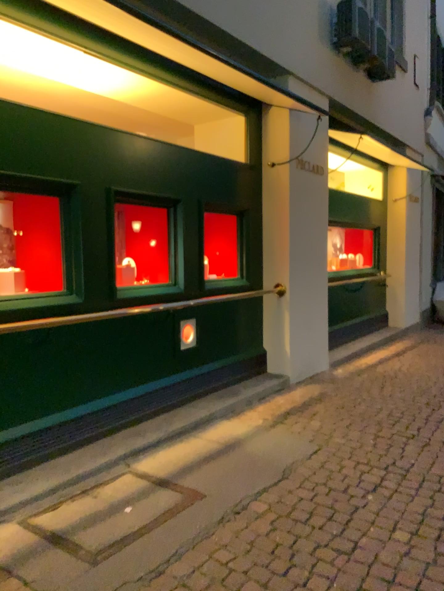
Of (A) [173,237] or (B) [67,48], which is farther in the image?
(A) [173,237]

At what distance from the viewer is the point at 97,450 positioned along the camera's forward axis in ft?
10.4

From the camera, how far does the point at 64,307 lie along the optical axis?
3.19 meters

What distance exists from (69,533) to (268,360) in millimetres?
2943

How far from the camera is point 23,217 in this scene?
11.3 ft

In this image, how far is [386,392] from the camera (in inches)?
187

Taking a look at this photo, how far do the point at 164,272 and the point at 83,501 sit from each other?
197cm

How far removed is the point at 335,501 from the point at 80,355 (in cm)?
181

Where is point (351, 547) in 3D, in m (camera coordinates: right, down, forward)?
(0.60, 1.20, 2.30)

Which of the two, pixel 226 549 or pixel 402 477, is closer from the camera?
pixel 226 549

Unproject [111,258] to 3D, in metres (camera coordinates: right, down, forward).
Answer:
(-0.77, -0.21, 3.45)

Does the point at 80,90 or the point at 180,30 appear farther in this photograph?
the point at 80,90

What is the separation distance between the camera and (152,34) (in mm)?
2984

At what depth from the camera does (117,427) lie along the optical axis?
11.4 ft

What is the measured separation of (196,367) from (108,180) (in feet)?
5.95

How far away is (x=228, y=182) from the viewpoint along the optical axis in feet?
15.4

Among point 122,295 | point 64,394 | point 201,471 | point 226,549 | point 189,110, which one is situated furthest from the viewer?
point 189,110

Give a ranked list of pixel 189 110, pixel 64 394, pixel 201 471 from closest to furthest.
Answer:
1. pixel 201 471
2. pixel 64 394
3. pixel 189 110

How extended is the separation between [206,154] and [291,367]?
2.19 meters

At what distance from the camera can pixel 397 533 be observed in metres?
2.42

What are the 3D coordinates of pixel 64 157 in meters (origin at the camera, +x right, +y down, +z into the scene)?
(-0.98, -0.83, 3.12)

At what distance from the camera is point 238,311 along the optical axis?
4852 millimetres

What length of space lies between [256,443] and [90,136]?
7.77 feet
